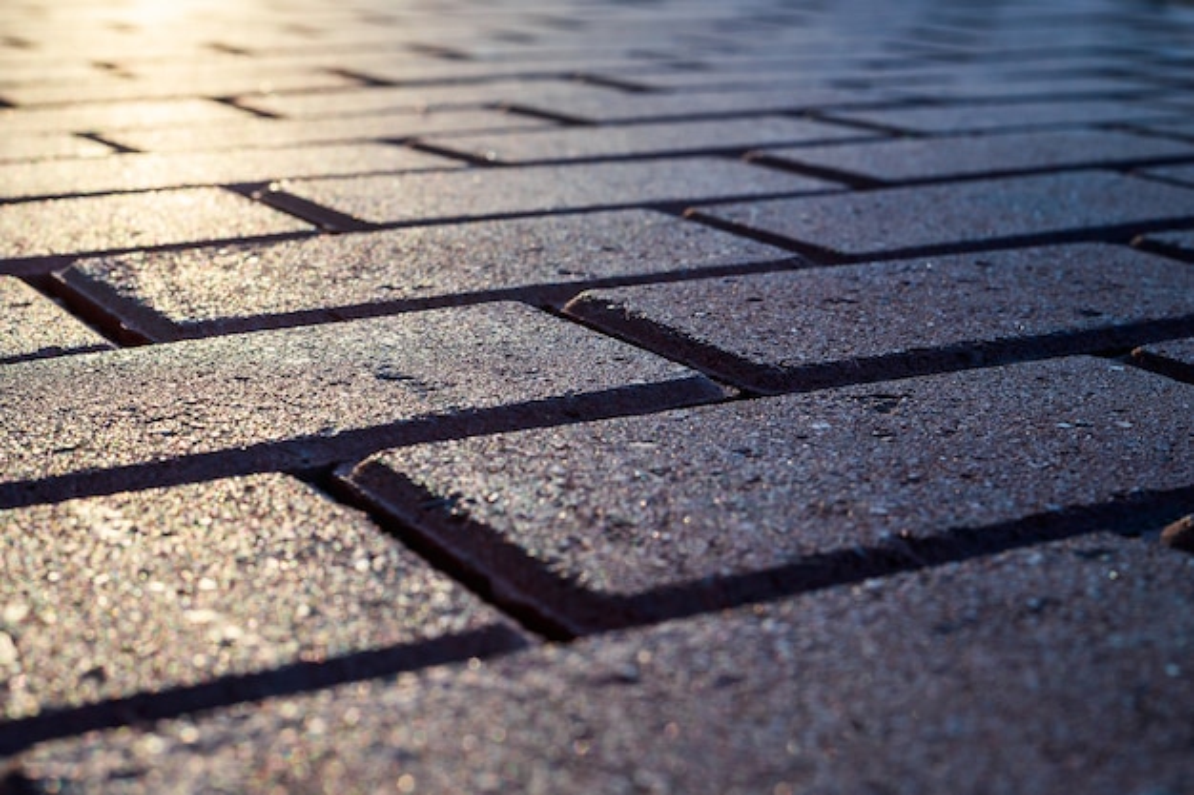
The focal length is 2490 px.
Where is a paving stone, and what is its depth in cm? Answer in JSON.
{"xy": [395, 267], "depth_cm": 67.5}
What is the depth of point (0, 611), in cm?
45.9
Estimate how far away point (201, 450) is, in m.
0.525
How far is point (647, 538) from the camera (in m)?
0.487
